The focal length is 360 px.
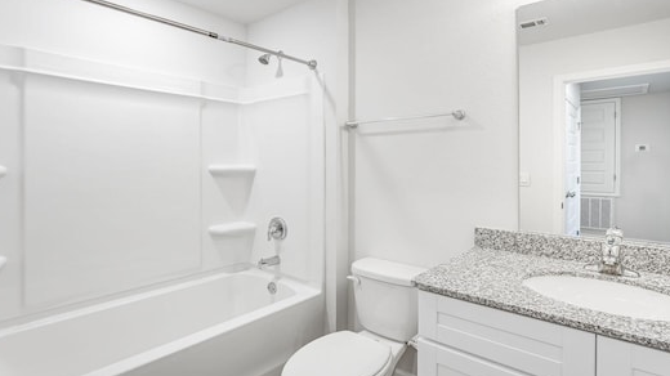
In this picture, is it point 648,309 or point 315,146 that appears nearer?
point 648,309

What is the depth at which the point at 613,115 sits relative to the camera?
139 cm

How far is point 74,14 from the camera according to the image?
2.03 meters

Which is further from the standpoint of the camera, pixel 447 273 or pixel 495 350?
pixel 447 273

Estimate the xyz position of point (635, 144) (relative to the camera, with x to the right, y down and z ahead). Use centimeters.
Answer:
(120, -17, 135)

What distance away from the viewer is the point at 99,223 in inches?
83.8

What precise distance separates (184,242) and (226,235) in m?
0.27

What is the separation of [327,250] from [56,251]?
1448 mm

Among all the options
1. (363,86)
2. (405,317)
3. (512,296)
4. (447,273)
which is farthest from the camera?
(363,86)

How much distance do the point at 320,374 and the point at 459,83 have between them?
1494mm

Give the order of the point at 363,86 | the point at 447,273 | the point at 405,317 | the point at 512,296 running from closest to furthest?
the point at 512,296 < the point at 447,273 < the point at 405,317 < the point at 363,86

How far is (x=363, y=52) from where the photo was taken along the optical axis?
2.20m

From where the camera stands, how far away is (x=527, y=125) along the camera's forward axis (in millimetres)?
1569

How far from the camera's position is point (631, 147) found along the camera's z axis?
53.7 inches

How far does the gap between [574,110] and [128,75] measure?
2.38m

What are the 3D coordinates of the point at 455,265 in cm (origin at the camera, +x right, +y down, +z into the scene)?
(50, 32, 144)

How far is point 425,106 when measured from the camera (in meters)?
1.92

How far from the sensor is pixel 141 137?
7.48 feet

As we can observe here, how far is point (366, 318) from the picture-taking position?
1.94 m

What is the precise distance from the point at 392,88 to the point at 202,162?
4.66ft

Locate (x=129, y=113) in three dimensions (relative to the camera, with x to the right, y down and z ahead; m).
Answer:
(-1.22, -0.45, 2.22)

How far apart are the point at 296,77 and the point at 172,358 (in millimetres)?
1735
